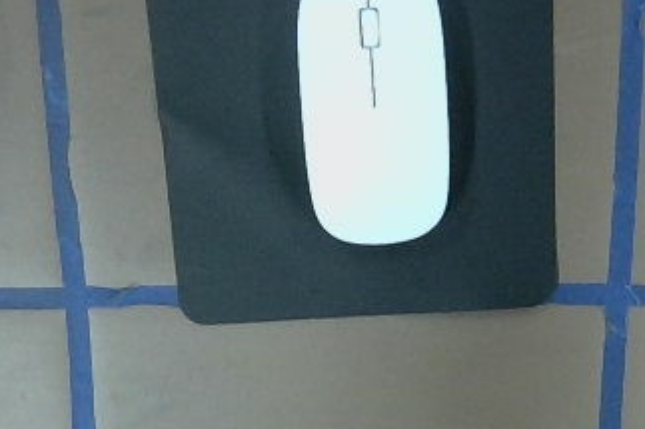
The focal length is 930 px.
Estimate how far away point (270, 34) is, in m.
0.383
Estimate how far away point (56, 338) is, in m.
0.416
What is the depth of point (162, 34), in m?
0.383
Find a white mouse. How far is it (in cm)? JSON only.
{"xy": [370, 26], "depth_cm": 36.2}
